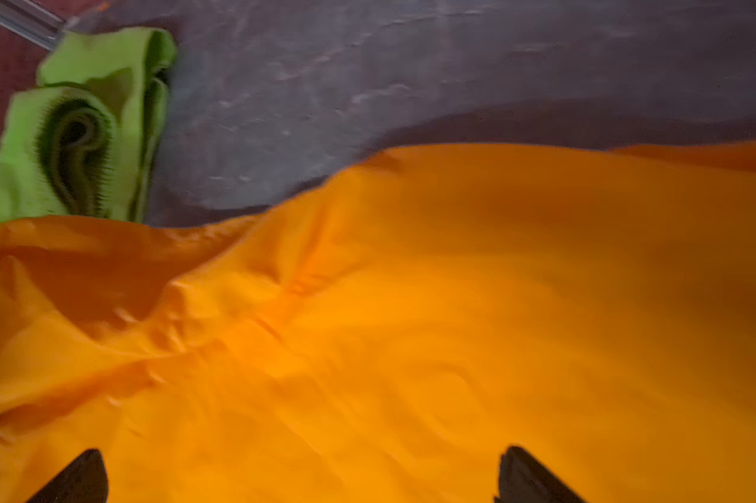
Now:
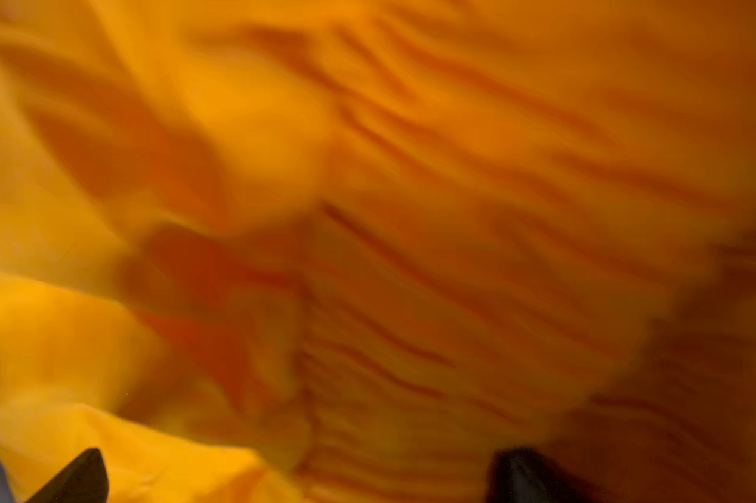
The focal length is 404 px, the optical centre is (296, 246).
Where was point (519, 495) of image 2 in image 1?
on the gripper
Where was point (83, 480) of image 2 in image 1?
on the gripper
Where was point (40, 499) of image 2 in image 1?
on the gripper
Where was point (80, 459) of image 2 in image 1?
on the gripper
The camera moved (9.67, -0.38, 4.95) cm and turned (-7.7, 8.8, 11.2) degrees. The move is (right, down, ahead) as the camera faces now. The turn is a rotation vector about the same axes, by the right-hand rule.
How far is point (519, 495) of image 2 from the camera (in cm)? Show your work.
Match in image 1: it moves with the camera, so can't triangulate
Estimated depth ~ 8.4 cm
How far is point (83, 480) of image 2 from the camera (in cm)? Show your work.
Match in image 1: it moves with the camera, so can't triangulate
Estimated depth ~ 8.7 cm
